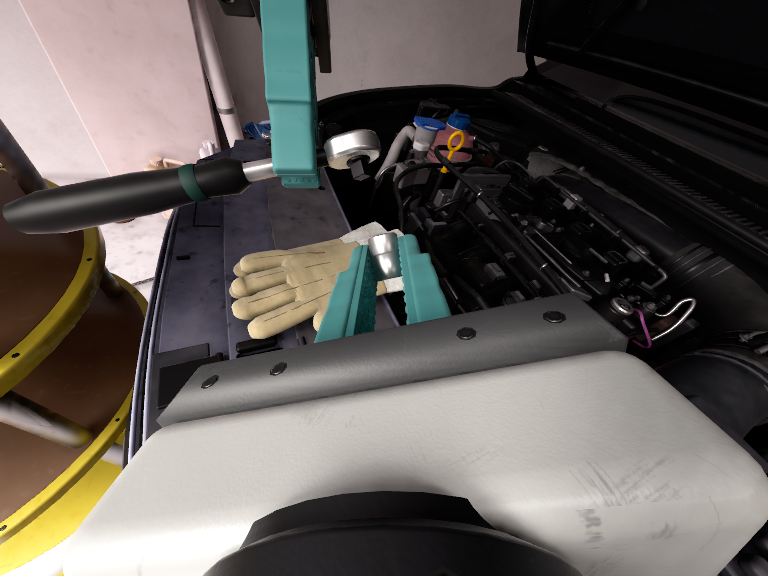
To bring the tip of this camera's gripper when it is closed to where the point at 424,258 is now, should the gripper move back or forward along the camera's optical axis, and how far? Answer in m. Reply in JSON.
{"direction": "back", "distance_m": 0.047}

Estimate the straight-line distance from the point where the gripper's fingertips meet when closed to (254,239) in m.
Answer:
0.285

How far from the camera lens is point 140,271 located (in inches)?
44.92

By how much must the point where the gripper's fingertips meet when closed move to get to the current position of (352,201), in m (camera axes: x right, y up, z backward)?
(-0.101, 0.249, -0.672)

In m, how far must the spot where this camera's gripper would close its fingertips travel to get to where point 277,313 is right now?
0.159

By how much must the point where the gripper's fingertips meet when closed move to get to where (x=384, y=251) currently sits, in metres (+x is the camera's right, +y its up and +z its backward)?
(-0.002, 0.001, 0.018)

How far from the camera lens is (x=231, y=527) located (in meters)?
0.043

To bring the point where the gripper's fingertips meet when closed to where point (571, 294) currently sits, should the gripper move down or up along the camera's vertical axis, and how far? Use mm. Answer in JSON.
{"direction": "down", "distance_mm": 23}

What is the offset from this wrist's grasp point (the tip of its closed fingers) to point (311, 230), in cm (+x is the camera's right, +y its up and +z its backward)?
(-11.3, 6.7, -23.5)

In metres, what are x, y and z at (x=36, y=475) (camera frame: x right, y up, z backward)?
(-0.500, -0.270, -0.395)

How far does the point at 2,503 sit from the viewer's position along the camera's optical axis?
371mm

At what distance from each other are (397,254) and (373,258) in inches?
0.60

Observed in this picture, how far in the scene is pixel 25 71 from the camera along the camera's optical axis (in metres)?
1.092

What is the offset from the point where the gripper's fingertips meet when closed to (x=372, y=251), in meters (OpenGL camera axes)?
(-0.010, 0.002, 0.013)

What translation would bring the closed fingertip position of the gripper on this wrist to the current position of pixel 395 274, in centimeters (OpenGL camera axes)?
(0.5, -1.3, 1.7)

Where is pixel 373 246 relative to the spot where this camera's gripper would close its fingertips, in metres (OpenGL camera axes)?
(-0.009, 0.005, 0.015)

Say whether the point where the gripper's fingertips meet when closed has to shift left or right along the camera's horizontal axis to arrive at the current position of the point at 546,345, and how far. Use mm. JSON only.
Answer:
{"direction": "right", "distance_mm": 32}

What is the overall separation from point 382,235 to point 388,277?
2.6cm

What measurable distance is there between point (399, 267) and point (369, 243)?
0.080 ft

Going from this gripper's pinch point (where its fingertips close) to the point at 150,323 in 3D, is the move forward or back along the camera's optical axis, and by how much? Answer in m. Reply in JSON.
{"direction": "forward", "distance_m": 0.156}
